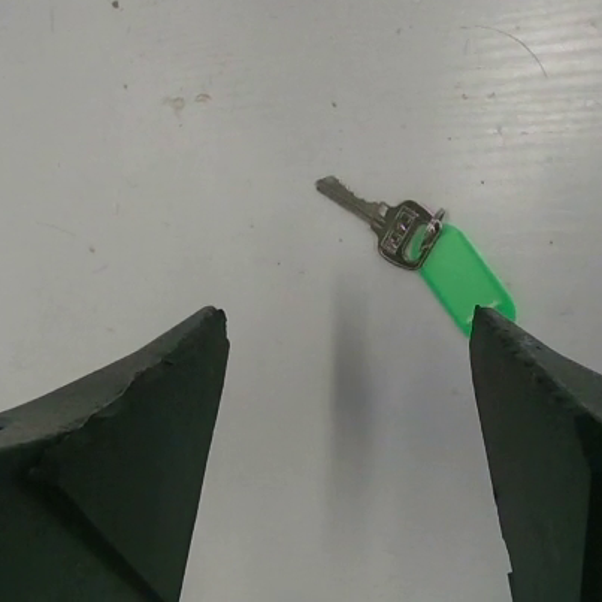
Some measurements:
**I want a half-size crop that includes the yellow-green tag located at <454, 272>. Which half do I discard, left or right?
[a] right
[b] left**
b

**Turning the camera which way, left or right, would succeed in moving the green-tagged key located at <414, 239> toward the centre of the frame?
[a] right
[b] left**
a

